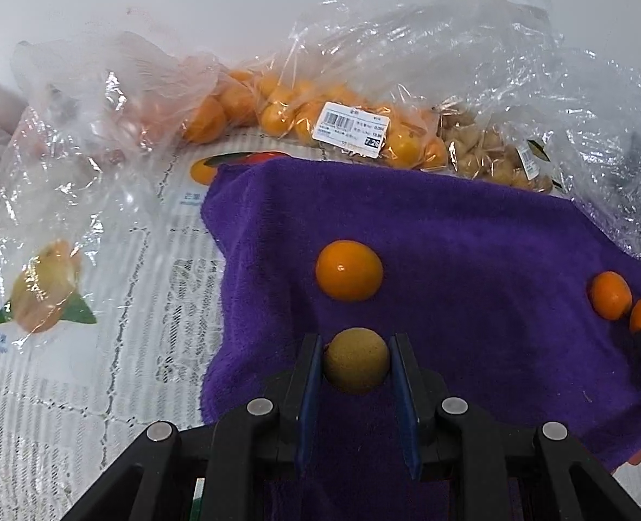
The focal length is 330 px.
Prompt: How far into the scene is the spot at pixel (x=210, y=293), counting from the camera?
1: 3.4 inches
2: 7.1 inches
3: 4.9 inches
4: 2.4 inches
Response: 2: 7.1 inches

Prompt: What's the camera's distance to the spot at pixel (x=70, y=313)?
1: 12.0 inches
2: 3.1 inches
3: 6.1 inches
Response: 3: 6.1 inches

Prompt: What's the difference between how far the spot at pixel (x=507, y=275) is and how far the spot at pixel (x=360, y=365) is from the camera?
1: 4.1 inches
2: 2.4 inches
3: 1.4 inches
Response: 1: 4.1 inches

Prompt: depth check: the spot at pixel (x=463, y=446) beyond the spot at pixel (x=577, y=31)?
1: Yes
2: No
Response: 2: No

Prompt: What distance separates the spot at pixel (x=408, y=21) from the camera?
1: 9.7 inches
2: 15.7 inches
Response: 1: 9.7 inches

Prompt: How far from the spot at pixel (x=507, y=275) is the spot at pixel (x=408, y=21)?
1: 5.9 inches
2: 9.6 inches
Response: 2: 9.6 inches

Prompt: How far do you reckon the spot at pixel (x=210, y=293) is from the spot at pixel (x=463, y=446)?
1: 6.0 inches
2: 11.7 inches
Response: 1: 6.0 inches

